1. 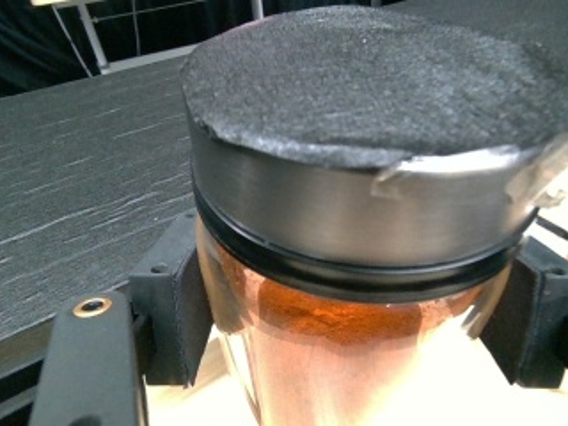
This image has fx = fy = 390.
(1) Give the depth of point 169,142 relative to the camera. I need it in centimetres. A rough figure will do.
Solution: 18cm
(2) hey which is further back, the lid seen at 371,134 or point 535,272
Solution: point 535,272
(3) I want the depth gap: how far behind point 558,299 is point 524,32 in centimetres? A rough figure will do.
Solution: 20cm
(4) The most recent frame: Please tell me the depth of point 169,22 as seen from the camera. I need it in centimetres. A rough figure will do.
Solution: 166cm
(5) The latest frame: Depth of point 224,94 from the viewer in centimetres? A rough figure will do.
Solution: 6cm
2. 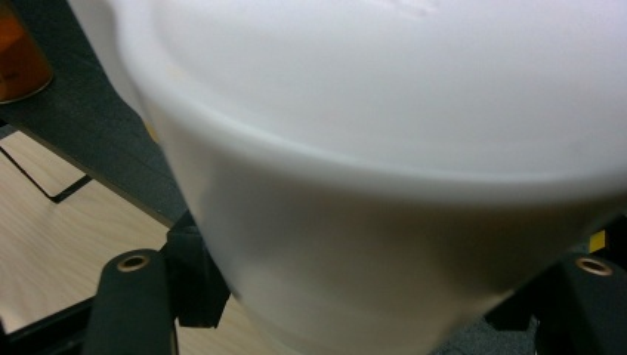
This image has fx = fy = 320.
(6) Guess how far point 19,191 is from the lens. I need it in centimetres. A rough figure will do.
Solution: 42cm
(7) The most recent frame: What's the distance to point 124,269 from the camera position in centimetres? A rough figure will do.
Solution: 7cm
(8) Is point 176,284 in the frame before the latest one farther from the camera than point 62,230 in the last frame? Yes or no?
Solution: no
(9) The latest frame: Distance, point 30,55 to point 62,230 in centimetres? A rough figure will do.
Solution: 25cm
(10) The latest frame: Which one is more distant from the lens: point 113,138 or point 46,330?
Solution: point 113,138
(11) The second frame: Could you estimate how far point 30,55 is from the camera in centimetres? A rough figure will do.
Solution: 22cm
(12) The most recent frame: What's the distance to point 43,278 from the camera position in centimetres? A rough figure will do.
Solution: 35cm
